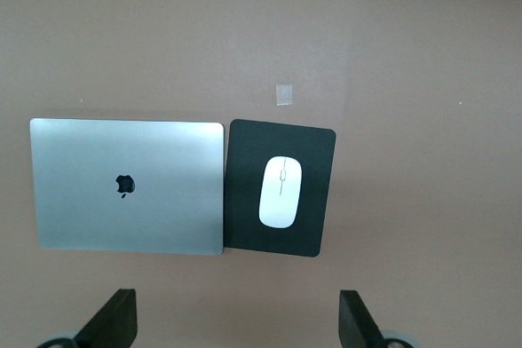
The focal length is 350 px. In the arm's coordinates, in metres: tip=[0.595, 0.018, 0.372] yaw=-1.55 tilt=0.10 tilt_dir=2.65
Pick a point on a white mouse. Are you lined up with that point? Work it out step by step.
White mouse: pixel (281, 175)
Going straight down, the gripper lands at: (265, 166)
Offset right in the image ~ 0.026 m
Offset up in the image ~ -0.015 m
Image right, in the arm's axes = (cos(yaw), sin(yaw)) = (cos(-1.55), sin(-1.55)) = (0.021, -1.000)
Image up, in the arm's axes = (-sin(yaw), cos(yaw)) = (1.000, 0.021)
Move = offset right * image right + offset up * image up = 0.026 * (0.021, -1.000) + (-0.015) * (1.000, 0.021) = (-0.014, -0.026) m
New position = tip + move = (0.595, 0.018) + (-0.014, -0.026) = (0.581, -0.008) m
Distance to move = sqrt((-0.014)**2 + (-0.026)**2) = 0.030 m
Lined up (within 0.02 m)? 0.030 >= 0.02, so no
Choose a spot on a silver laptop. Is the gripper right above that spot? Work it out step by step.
Silver laptop: pixel (122, 185)
Going straight down, the gripper lands at: (265, 166)
Offset right in the image ~ -0.226 m
Offset up in the image ~ -0.027 m
Image right, in the arm's axes = (cos(yaw), sin(yaw)) = (cos(-1.55), sin(-1.55)) = (0.021, -1.000)
Image up, in the arm's axes = (-sin(yaw), cos(yaw)) = (1.000, 0.021)
Move = offset right * image right + offset up * image up = -0.226 * (0.021, -1.000) + (-0.027) * (1.000, 0.021) = (-0.032, 0.225) m
New position = tip + move = (0.595, 0.018) + (-0.032, 0.225) = (0.563, 0.243) m
Distance to move = sqrt((-0.032)**2 + 0.225**2) = 0.227 m
Lined up (within 0.02 m)? 0.227 >= 0.02, so no
